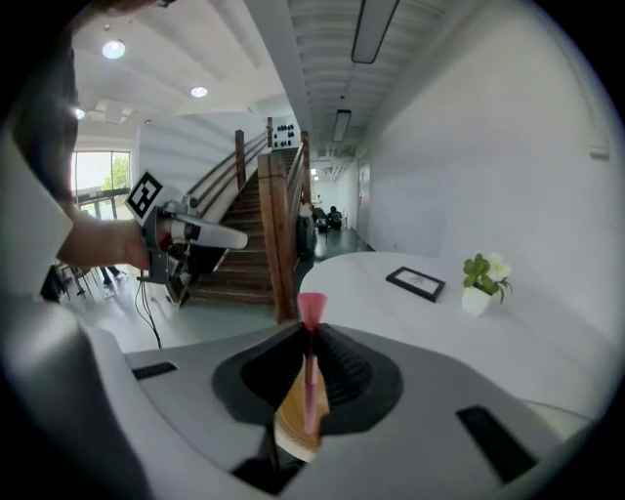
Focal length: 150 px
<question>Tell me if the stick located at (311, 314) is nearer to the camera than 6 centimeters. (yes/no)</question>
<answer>no</answer>
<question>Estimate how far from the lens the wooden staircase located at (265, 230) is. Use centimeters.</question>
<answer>About 97.7 centimeters from the camera.</answer>
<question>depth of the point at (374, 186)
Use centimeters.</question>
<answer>Looks like 245.5 centimeters.</answer>
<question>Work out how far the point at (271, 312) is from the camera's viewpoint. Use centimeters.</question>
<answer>Roughly 136.0 centimeters.</answer>
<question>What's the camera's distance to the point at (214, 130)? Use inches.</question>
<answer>Maybe 70.5 inches.</answer>
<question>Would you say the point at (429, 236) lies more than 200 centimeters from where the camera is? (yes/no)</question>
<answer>no</answer>
